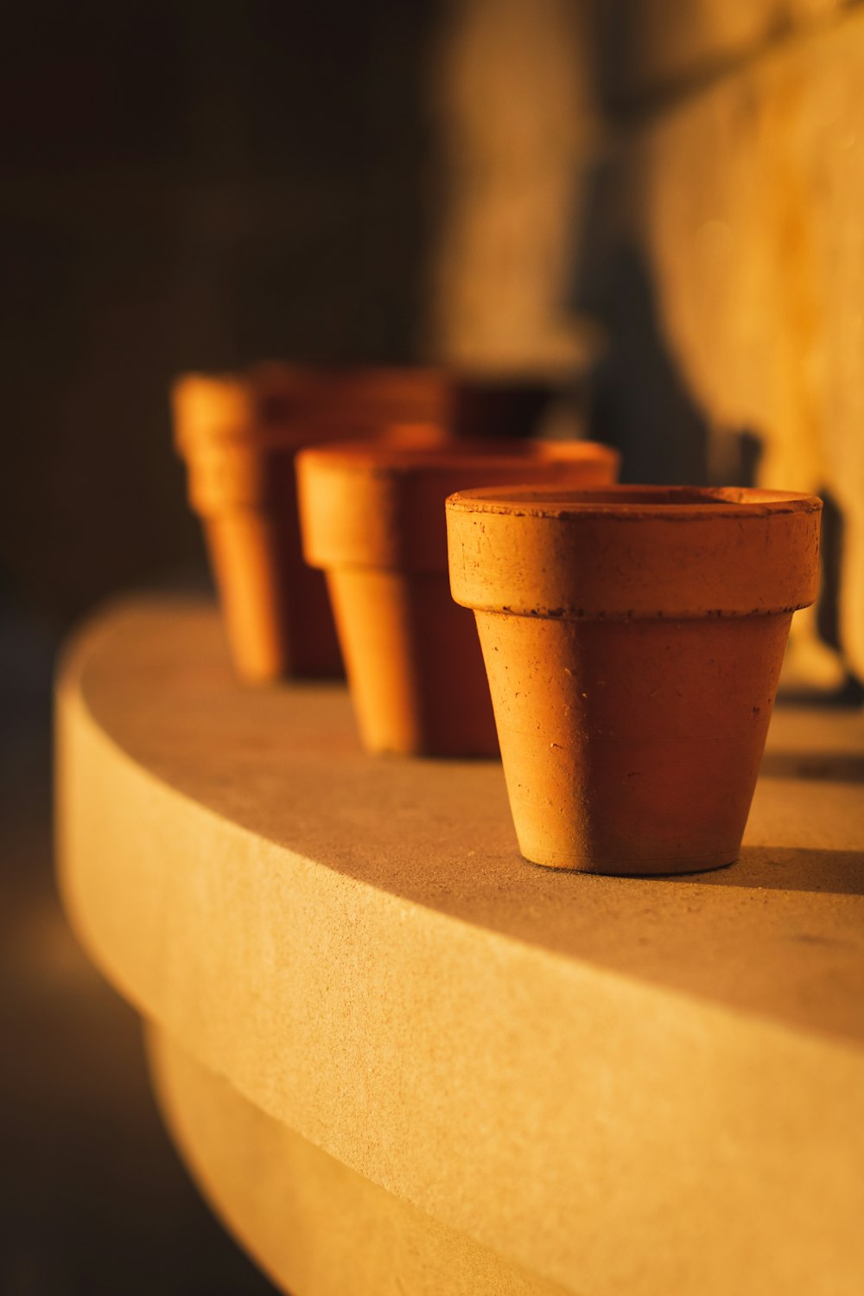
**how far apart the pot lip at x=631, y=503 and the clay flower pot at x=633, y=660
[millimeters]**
74

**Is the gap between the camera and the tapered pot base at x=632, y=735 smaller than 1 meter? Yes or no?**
Yes.

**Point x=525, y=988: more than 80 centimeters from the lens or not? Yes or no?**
No.

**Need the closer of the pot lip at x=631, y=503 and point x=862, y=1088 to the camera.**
point x=862, y=1088

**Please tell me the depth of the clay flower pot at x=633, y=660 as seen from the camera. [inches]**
22

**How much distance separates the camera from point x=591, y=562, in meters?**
0.56

